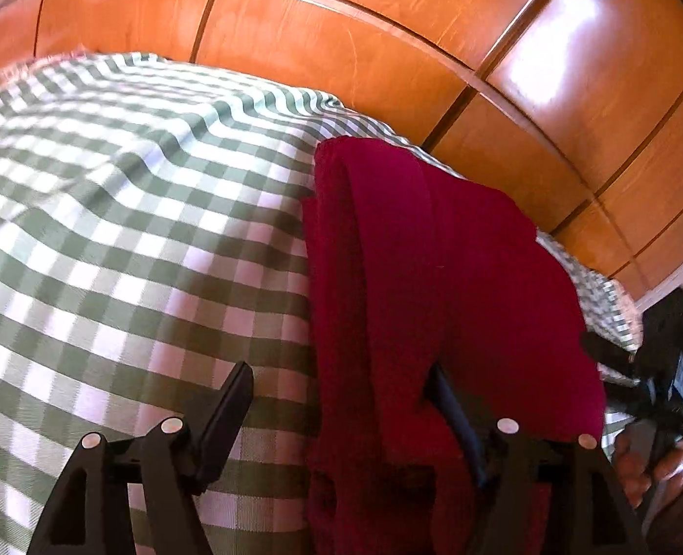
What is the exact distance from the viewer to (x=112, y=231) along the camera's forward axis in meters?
0.124

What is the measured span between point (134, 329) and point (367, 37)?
428 millimetres

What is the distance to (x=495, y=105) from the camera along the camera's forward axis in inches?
14.87

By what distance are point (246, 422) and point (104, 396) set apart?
0.062 m

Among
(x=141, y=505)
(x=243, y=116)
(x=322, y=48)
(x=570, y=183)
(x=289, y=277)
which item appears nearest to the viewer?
(x=141, y=505)

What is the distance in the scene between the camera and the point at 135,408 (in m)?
0.090

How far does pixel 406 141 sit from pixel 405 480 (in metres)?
0.415

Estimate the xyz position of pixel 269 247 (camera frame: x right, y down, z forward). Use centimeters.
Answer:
(-4.1, -1.8, 17.0)

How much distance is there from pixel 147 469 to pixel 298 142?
0.802 feet

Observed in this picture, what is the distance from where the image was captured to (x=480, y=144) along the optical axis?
43.6cm

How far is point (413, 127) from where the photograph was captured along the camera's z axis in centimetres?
42.7

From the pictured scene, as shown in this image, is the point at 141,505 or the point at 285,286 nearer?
the point at 141,505

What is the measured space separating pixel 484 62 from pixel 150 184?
45.6cm

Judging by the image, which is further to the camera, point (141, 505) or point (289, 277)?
point (289, 277)

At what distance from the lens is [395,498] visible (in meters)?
0.085

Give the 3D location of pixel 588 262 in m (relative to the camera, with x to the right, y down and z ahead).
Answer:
(0.705, -0.054, 0.644)

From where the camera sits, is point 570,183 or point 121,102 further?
point 570,183

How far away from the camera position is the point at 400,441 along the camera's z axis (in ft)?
0.301

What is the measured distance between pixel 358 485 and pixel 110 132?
0.259 meters

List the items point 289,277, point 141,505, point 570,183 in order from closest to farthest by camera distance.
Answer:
point 141,505 < point 289,277 < point 570,183

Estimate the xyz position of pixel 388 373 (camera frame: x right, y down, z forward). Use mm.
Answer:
(18, 36, 108)

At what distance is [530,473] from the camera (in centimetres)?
5.2

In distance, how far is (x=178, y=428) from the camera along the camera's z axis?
67 millimetres
